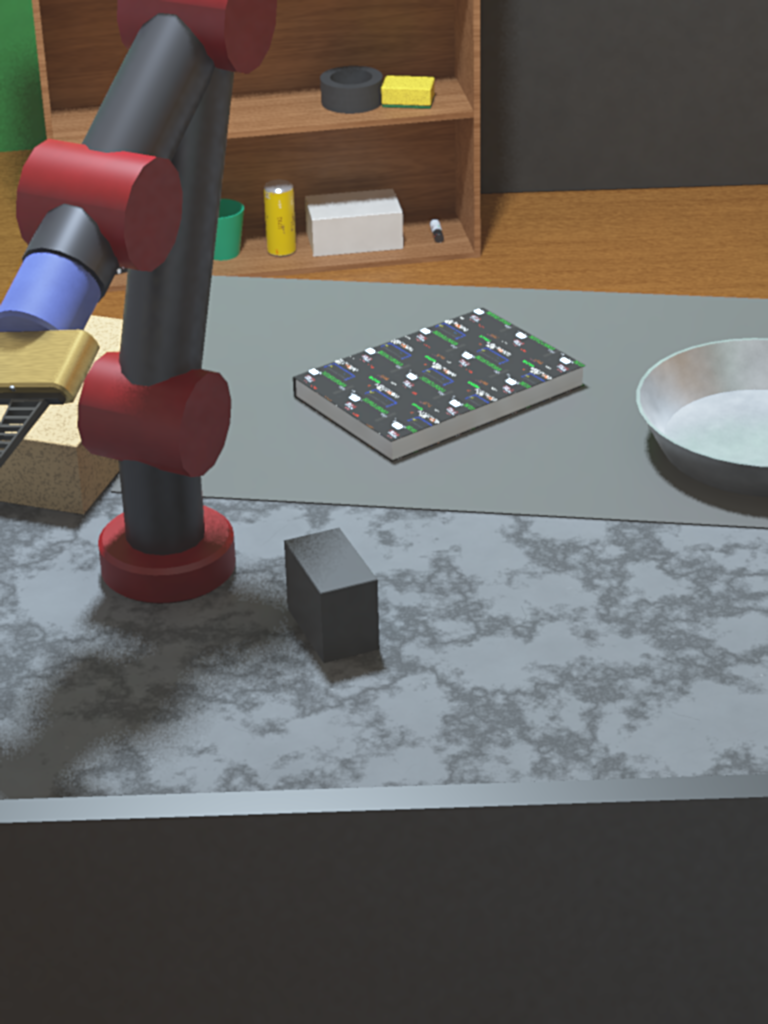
range offset the spot at (352,339) behind the block at (332,595): 1.6 feet
camera range to the book at (438,383): 7.0 feet
measured depth of the spot at (650,589): 6.2 feet
camera-to-spot at (72,194) distance: 5.5 feet
nearer to lens (the spot at (389,838) / the spot at (623,678)): The spot at (389,838)
distance from camera to the spot at (146,595): 6.1 feet
the spot at (342,610) camera distance: 5.9 feet
the book at (438,383) distance from the spot at (650,589): 1.2 feet
